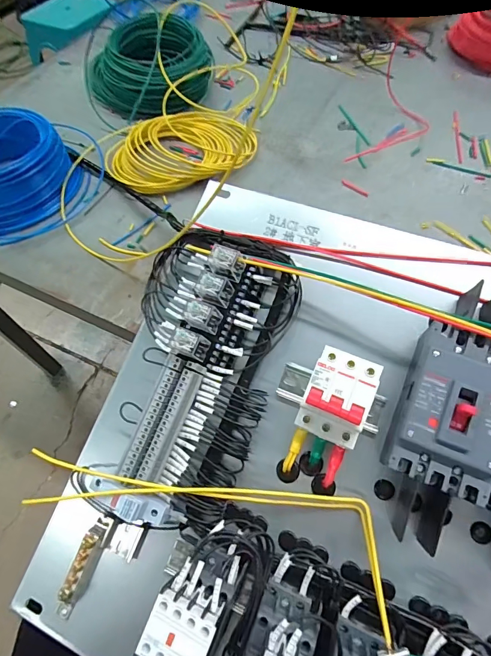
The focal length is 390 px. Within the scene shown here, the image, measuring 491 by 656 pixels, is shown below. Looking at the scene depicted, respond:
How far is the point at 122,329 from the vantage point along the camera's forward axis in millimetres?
475

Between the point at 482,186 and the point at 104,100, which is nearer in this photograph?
the point at 482,186

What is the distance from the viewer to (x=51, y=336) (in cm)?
118.8

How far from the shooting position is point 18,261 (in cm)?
53.3

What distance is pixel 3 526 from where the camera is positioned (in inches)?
36.36

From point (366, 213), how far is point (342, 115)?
0.236 meters

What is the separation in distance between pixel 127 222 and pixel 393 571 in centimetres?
51.7

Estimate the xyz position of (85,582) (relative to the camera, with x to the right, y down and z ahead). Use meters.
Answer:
(-0.160, 0.254, 0.397)

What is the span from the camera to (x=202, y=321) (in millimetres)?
371

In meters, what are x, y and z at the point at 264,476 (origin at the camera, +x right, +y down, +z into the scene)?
(0.019, 0.150, 0.398)

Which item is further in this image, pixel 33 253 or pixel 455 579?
pixel 33 253

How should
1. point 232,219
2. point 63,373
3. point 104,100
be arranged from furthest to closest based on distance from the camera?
point 63,373 > point 104,100 > point 232,219

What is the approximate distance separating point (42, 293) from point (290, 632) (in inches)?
17.80

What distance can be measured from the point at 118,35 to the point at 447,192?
2.037 feet

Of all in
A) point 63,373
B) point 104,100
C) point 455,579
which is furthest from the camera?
point 63,373

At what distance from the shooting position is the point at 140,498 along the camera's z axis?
0.352 m

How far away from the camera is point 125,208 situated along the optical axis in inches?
22.65

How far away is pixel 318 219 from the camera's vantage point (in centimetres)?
45.1

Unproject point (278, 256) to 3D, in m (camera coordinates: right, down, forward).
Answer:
(0.035, -0.076, 0.422)

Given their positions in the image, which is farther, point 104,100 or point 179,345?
point 104,100

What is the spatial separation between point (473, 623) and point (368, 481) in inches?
5.19

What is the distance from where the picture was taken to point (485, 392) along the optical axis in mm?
312

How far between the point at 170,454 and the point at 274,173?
1.409ft
